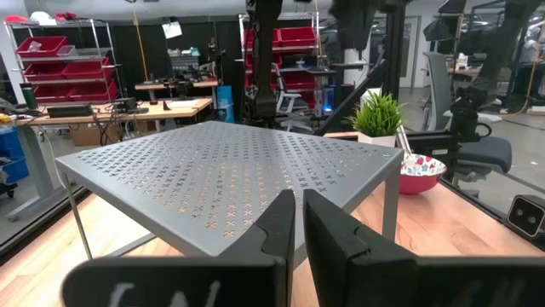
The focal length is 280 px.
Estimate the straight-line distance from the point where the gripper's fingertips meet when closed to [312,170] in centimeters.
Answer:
13.2

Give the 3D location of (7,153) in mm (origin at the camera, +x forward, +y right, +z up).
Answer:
(2752, -2698, 21)

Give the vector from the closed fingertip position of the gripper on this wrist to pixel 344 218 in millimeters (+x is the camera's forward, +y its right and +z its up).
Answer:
(-32, 10, 1)

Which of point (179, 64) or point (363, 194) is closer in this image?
point (363, 194)

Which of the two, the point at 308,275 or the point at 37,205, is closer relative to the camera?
the point at 308,275

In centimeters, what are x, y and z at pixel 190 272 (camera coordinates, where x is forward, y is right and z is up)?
(3.4, -1.0, -1.4)

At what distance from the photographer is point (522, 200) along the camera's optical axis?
0.376 meters

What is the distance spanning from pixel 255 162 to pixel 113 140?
224.0cm

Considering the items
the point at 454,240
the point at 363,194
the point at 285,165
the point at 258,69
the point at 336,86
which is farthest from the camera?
the point at 336,86

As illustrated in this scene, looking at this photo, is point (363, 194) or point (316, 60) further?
point (316, 60)

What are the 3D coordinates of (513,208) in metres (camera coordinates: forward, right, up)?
(0.388, 0.340, -0.075)

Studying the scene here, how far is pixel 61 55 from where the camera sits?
11.773 ft

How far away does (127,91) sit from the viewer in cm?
441.1

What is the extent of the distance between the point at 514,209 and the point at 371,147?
0.875 ft

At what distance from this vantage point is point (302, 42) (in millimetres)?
4064

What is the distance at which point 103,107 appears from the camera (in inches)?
83.60

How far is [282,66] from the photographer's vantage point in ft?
13.254

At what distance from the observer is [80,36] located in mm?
3970

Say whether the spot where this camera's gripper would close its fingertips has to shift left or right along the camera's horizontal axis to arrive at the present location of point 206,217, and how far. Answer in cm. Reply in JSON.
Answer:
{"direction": "left", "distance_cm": 5.4}

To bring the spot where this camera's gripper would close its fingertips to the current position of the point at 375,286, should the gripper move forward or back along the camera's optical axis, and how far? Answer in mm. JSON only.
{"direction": "back", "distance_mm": 61}

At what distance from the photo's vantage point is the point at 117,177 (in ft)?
0.816

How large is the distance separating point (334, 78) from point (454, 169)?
2938 millimetres

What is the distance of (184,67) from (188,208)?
185.82 inches

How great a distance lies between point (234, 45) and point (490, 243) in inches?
182.35

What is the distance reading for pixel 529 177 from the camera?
2288 mm

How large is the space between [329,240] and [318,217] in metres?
0.011

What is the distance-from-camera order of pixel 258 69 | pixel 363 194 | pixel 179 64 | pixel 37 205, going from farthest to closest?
pixel 179 64
pixel 37 205
pixel 258 69
pixel 363 194
